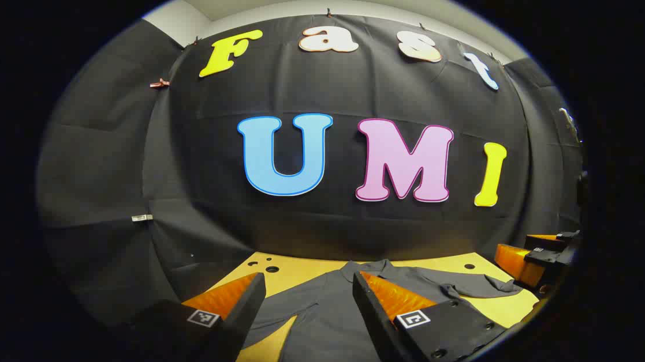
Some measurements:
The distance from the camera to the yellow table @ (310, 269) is 592 mm.
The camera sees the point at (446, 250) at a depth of 614 mm.
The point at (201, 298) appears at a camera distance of 79 mm.
